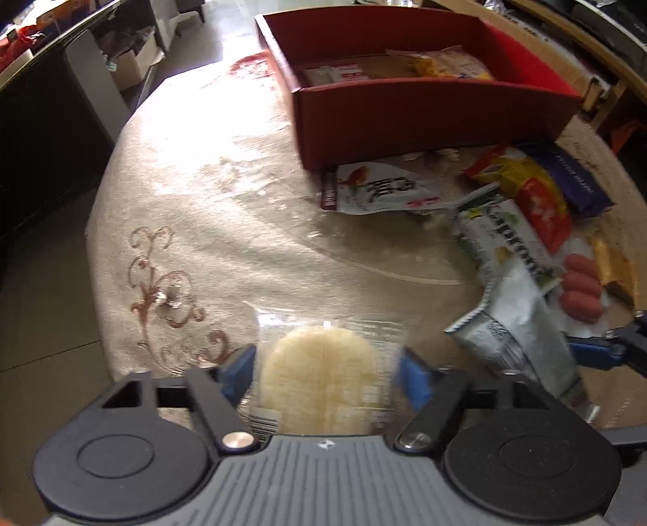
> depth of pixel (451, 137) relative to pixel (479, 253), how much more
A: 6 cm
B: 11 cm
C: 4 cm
C
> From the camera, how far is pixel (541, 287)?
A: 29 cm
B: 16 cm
B
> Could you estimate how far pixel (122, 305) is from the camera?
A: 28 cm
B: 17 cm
B
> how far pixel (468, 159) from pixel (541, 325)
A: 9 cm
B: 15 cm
B
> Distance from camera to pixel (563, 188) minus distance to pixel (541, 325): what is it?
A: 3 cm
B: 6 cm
B
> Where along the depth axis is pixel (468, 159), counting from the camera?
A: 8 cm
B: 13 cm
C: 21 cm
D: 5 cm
C
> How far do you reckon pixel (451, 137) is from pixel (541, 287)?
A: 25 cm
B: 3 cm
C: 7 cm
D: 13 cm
D
